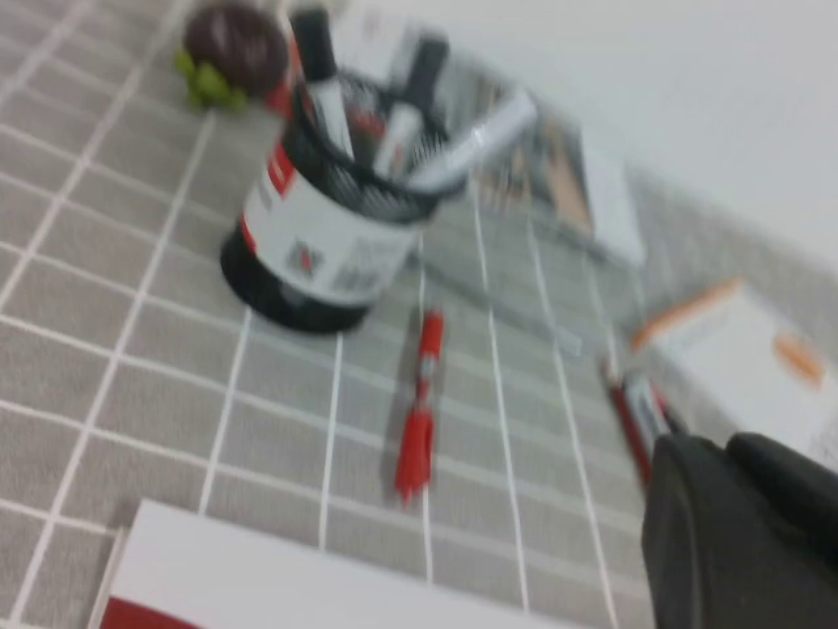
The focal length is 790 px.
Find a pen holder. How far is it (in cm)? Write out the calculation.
Pixel: (324, 235)
Edge pixels: (251, 306), (383, 133)
Size in pixels = sqrt((383 - 251)**2 + (306 - 133)**2) = 218 px
True size ~ 10.4 cm
Depth = focal length * true size / size in pixels = 790 * 10.4 / 218 = 37.7 cm
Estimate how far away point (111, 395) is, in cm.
31.4
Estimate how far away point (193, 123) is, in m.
0.471
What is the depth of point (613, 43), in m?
0.710
